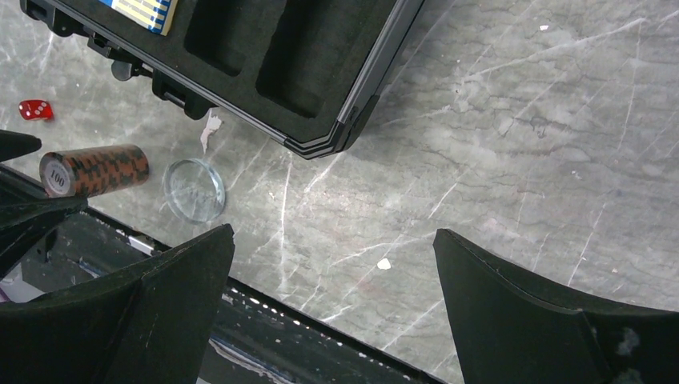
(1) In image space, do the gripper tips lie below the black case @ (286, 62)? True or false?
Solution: True.
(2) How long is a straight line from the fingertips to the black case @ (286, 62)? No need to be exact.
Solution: 11 cm.
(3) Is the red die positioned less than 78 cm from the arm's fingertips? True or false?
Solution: True.
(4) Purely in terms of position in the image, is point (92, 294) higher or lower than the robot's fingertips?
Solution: Lower.
